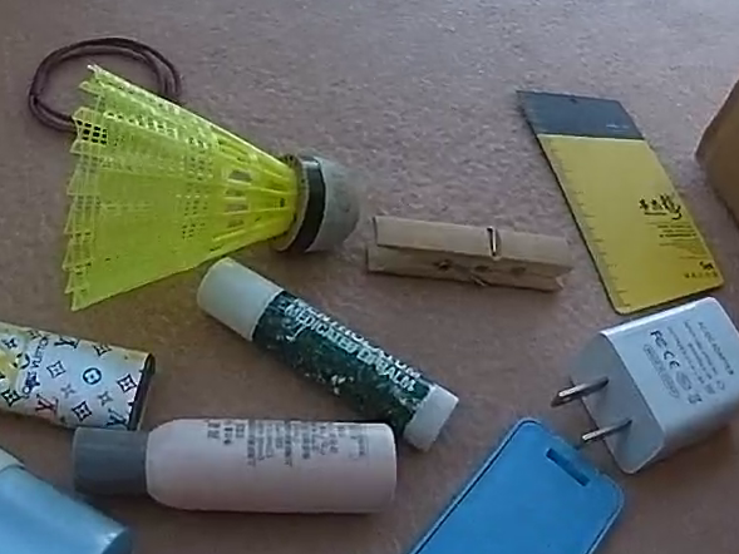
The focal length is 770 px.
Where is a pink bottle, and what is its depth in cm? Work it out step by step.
Pixel: (262, 466)
Edges: (73, 462), (395, 468)
Size in the image = sqrt((395 - 73)^2 + (468 - 462)^2) = 322 px
Real size ≈ 7.1 cm
Distance from the camera = focal length * real size / size in the image = 770 * 7.1 / 322 = 17.0 cm
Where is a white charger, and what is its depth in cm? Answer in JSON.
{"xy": [676, 385], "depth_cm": 18.1}
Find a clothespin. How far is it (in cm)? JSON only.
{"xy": [469, 260], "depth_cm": 21.1}
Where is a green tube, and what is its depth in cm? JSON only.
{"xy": [331, 354], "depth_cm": 18.6}
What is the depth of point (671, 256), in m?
0.232
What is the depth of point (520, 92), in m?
0.263
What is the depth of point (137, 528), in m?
0.175
